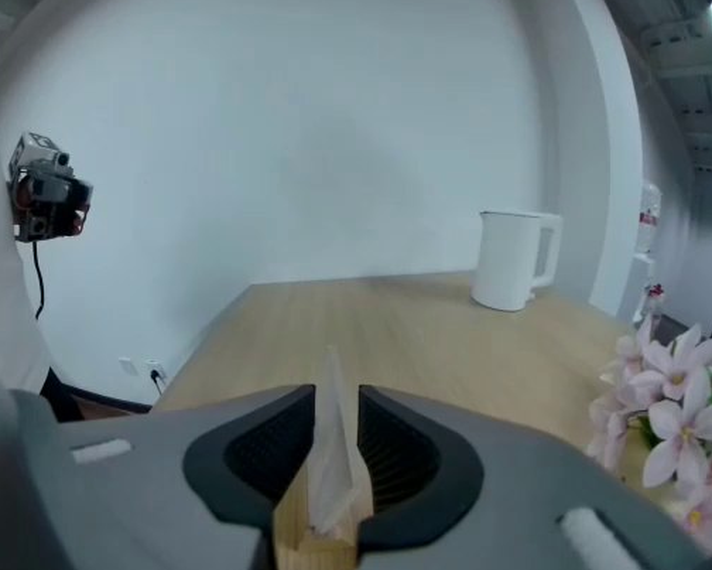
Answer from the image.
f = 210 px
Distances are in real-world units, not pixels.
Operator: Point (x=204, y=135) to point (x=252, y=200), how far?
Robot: 26.4 centimeters
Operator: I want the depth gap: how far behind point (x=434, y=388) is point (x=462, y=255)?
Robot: 44.3 centimeters
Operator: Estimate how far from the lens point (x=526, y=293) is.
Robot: 43.4 centimeters
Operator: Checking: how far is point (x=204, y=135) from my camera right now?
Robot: 46.6 centimeters
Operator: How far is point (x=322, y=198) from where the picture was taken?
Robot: 58.8 centimeters
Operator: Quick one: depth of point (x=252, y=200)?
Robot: 55.7 centimeters
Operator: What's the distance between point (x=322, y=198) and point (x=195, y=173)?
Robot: 40.7 centimeters
